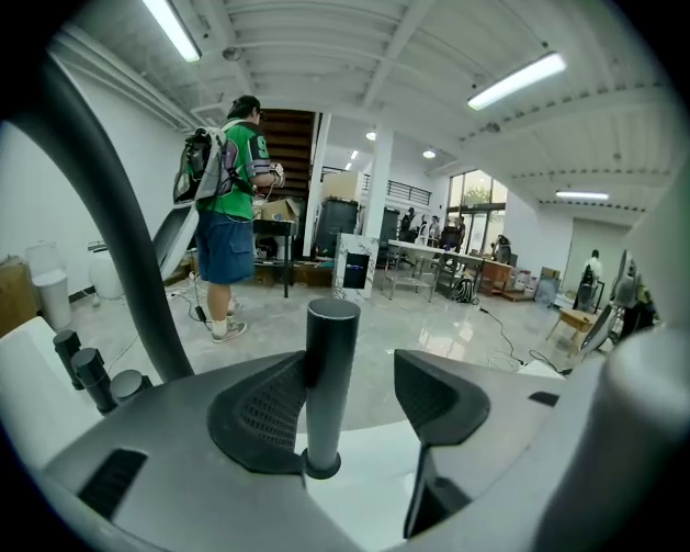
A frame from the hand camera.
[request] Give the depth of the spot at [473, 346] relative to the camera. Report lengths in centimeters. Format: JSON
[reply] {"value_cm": 127}
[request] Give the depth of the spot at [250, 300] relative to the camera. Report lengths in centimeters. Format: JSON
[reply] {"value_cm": 169}
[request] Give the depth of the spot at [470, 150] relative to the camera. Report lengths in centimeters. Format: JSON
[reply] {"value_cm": 213}
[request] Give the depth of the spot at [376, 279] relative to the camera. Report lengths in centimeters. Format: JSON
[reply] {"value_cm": 313}
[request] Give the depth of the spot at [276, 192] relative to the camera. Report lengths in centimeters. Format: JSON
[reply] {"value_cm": 358}
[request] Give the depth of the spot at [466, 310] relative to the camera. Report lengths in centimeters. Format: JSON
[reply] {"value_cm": 214}
